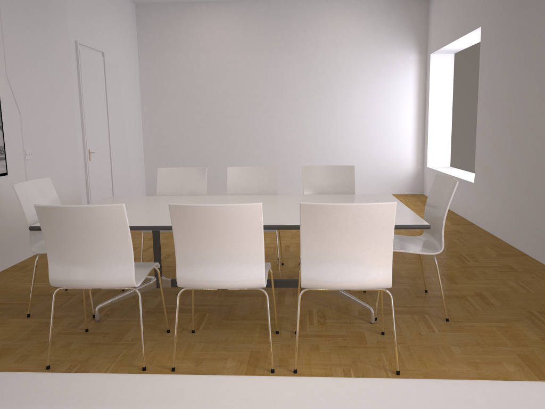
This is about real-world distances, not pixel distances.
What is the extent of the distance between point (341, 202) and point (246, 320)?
1.13 meters

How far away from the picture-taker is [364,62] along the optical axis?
8389 mm

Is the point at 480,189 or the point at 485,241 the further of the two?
the point at 480,189

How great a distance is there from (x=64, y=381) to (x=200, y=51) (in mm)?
8277

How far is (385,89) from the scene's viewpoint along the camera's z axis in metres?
8.44

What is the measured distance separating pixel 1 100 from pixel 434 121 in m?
6.60

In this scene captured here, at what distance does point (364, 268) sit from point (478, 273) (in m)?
2.14

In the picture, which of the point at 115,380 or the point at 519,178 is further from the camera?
the point at 519,178

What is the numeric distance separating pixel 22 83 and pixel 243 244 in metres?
3.61

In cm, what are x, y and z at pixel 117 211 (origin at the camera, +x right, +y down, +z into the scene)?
(-79, 9, 240)

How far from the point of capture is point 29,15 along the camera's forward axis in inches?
193

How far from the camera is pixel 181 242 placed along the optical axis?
2.46 metres

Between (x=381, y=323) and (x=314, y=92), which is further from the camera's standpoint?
(x=314, y=92)

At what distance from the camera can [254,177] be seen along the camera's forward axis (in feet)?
14.4

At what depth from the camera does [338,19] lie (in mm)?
8311

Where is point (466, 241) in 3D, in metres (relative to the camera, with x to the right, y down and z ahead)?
(2.14, 0.52, 5.20)

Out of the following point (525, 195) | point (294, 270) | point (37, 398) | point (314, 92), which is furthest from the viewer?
point (314, 92)

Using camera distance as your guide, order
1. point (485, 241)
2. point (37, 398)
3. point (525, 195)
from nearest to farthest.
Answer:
point (37, 398) → point (525, 195) → point (485, 241)

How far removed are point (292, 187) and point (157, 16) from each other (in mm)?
3943

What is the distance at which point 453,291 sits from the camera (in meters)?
3.67

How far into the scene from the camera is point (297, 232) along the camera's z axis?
575 centimetres

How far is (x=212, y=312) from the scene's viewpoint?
3.35 m

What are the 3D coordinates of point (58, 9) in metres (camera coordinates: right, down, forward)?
(-2.49, -2.15, 5.49)
